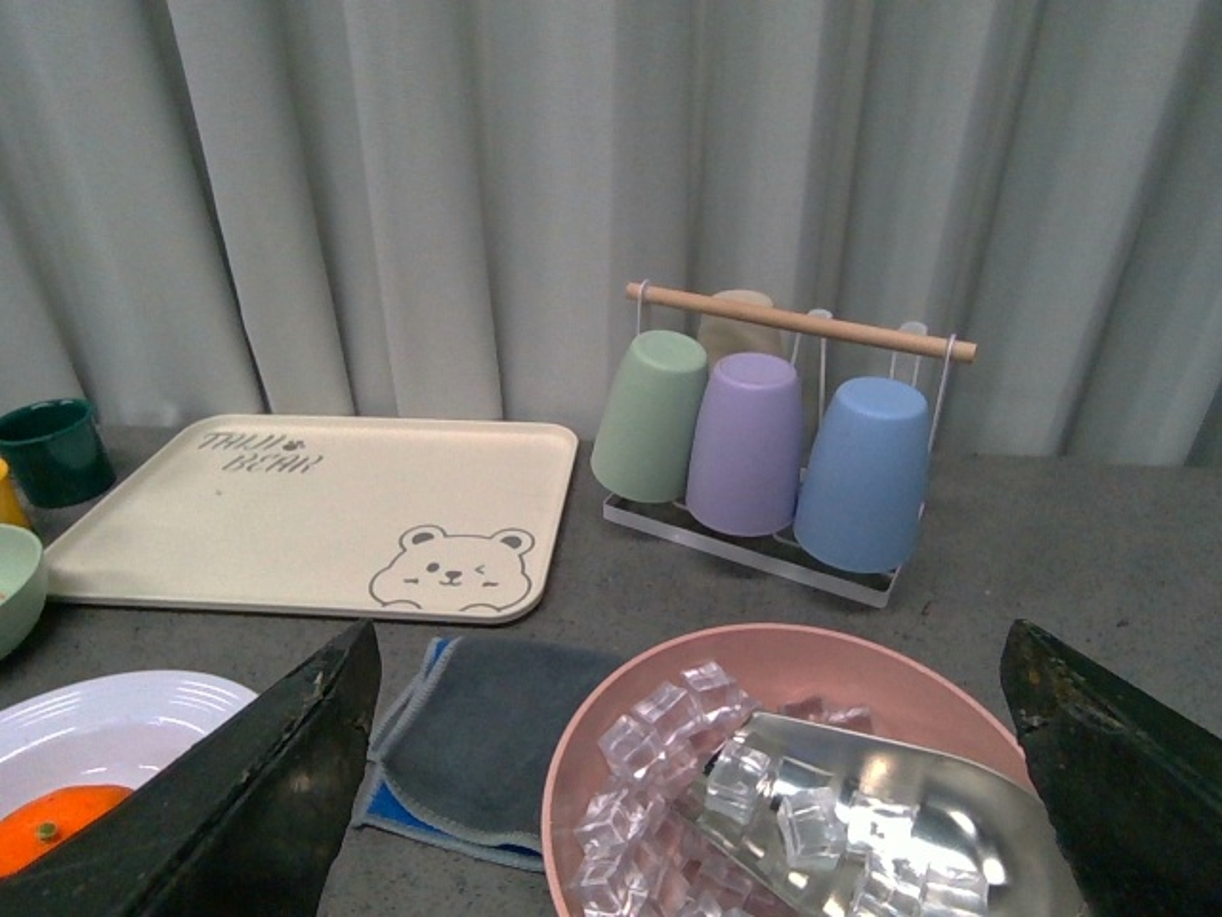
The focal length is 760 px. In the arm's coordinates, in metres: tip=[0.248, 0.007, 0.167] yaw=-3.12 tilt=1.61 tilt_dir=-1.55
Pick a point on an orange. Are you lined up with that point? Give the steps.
Orange: at (48, 820)
Spot straight below the gripper: below the image
Gap right in the image ≈ -0.265 m
Gap up in the image ≈ 0.144 m
Image right, in the arm's axes = (cos(yaw), sin(yaw)) = (cos(-3.12), sin(-3.12)) = (-1.000, -0.022)
Image up, in the arm's axes = (-sin(yaw), cos(yaw)) = (0.022, -1.000)
Move = gap right × image right + gap up × image up = -0.265 × (-1.000, -0.022) + 0.144 × (0.022, -1.000) = (0.268, -0.138) m
New position = tip + move = (0.248, 0.007) + (0.268, -0.138) = (0.516, -0.131) m
Length of the move = √(0.268² + (-0.138)²) = 0.301 m
Lined up (within 0.02 m)? 0.301 ≥ 0.02, so no
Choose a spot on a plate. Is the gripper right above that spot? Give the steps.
Plate: at (117, 726)
Spot straight below the gripper: below the image
Gap right in the image ≈ -0.289 m
Gap up in the image ≈ 0.222 m
Image right, in the arm's axes = (cos(yaw), sin(yaw)) = (cos(-3.12), sin(-3.12)) = (-1.000, -0.022)
Image up, in the arm's axes = (-sin(yaw), cos(yaw)) = (0.022, -1.000)
Move = gap right × image right + gap up × image up = -0.289 × (-1.000, -0.022) + 0.222 × (0.022, -1.000) = (0.294, -0.216) m
New position = tip + move = (0.248, 0.007) + (0.294, -0.216) = (0.542, -0.209) m
Length of the move = √(0.294² + (-0.216)²) = 0.365 m
Lined up (within 0.02 m)? 0.365 ≥ 0.02, so no
